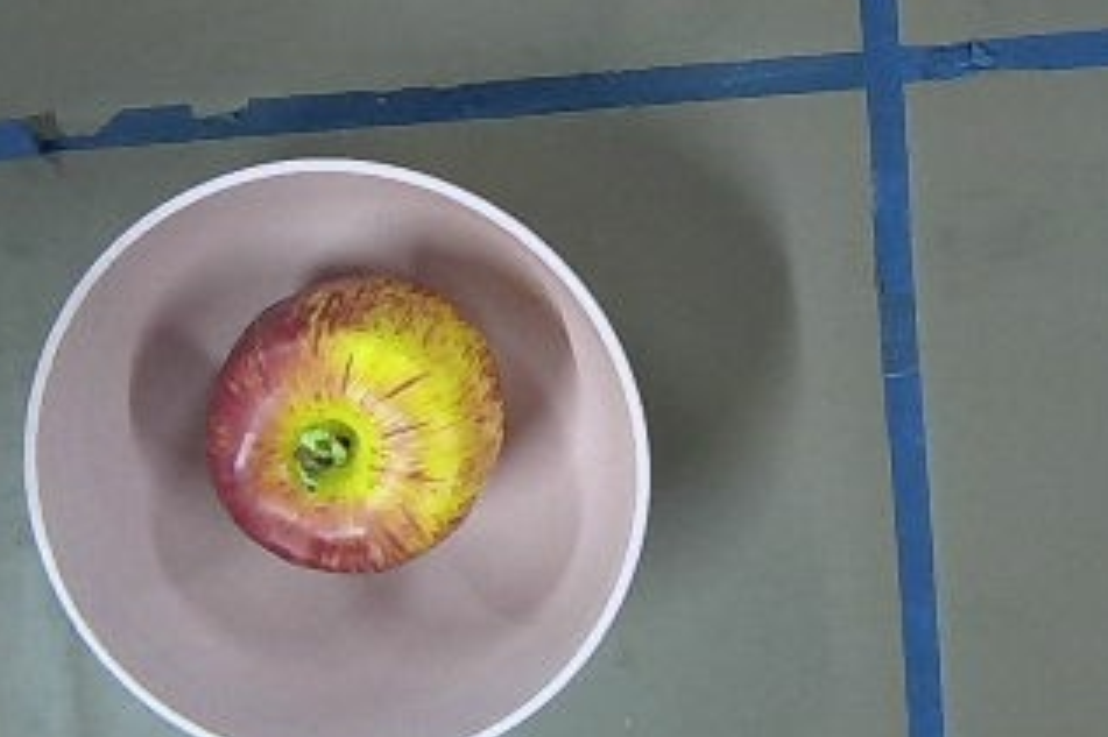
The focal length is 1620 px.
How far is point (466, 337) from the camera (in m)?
0.408
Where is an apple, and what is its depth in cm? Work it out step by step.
Position in the image: (354, 420)
Endpoints: (207, 422), (501, 422)
Size in pixels = 501 − 207 = 294 px
Actual size ≈ 7.0 cm
Distance = focal length × actual size / size in pixels = 1620 × 7.0 / 294 = 38.6 cm
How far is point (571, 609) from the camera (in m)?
0.406
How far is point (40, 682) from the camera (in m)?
0.463
